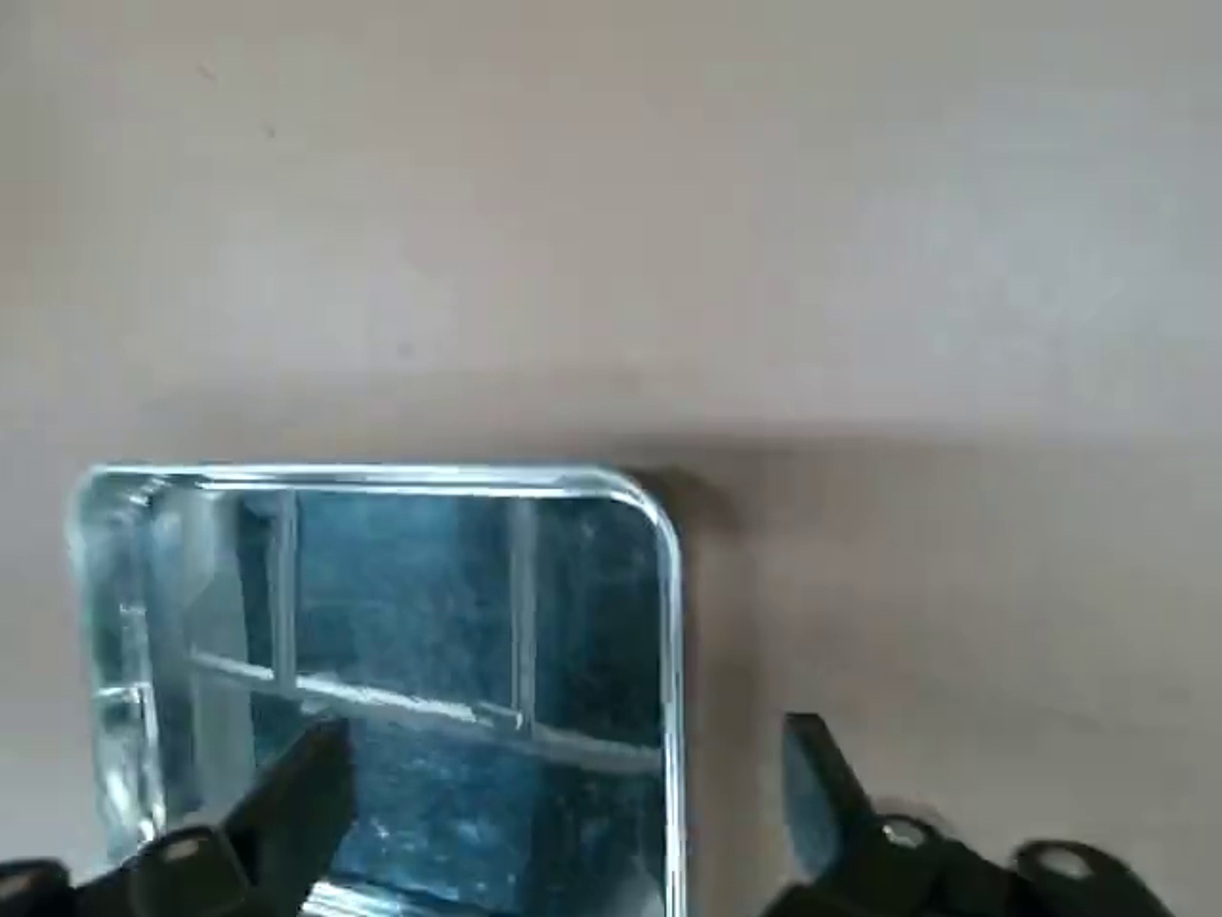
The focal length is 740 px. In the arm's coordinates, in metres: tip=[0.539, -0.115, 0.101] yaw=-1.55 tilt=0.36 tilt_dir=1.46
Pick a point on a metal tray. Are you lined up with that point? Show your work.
Metal tray: at (485, 616)
Where the gripper would land: (686, 609)
Error right in the image ~ -0.075 m
Error up in the image ~ -0.009 m
Image right, in the arm's axes = (cos(yaw), sin(yaw)) = (cos(-1.55), sin(-1.55)) = (0.021, -1.000)
Image up, in the arm's axes = (-sin(yaw), cos(yaw)) = (1.000, 0.021)
Move = error right * image right + error up * image up = -0.075 * (0.021, -1.000) + (-0.009) * (1.000, 0.021) = (-0.011, 0.075) m
Goal = tip + move = (0.539, -0.115) + (-0.011, 0.075) = (0.528, -0.040) m
Length of the move = sqrt((-0.011)**2 + 0.075**2) = 0.076 m
Lined up (within 0.02 m)? 0.076 >= 0.02, so no
